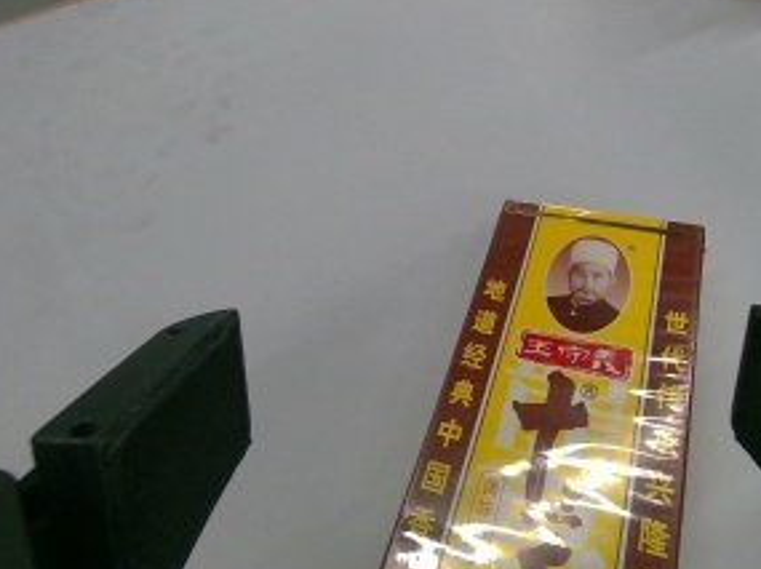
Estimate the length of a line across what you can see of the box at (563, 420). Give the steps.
Physical size: about 5.8 cm
Opposite edges: (437, 410), (687, 431)
Size in pixels = sqrt((687 - 437)^2 + (431 - 410)^2) = 251 px
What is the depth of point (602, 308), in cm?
15.2
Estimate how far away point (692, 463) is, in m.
0.150
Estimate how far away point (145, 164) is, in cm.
25.0
